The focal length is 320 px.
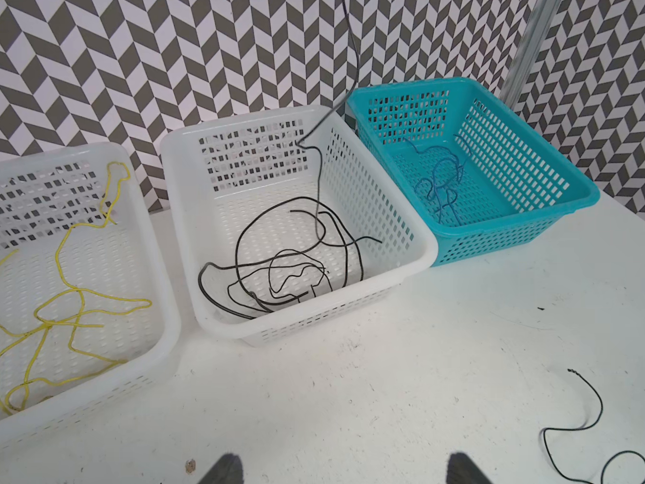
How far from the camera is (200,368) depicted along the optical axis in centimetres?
37.5

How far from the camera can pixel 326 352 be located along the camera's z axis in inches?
15.46

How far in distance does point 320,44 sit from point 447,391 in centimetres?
51.1

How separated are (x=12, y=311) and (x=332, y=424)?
434 mm

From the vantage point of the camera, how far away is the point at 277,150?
581 mm

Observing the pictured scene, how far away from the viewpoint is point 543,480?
0.299 meters

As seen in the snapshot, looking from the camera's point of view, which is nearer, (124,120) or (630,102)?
(124,120)

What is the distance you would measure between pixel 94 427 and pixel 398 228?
1.319 ft

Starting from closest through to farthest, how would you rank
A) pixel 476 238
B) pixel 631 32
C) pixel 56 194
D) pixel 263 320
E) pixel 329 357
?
1. pixel 263 320
2. pixel 329 357
3. pixel 476 238
4. pixel 56 194
5. pixel 631 32

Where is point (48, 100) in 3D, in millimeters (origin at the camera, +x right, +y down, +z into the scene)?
(-348, -164, 450)

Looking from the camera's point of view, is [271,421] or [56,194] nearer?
[271,421]

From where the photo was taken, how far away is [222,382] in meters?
0.365

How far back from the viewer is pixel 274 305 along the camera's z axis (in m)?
0.437

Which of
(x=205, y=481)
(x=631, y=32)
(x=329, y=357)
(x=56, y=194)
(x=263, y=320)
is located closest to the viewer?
(x=205, y=481)

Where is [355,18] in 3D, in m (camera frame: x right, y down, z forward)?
(0.054, -0.322, 0.545)

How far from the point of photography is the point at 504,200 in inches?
22.46

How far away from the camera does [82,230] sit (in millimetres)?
519

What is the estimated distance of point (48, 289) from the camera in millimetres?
450

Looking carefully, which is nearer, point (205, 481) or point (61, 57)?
point (205, 481)

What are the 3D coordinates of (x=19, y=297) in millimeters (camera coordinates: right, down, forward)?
(-403, 72, 441)

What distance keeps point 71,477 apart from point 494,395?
458 millimetres

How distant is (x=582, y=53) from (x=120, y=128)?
2.710ft
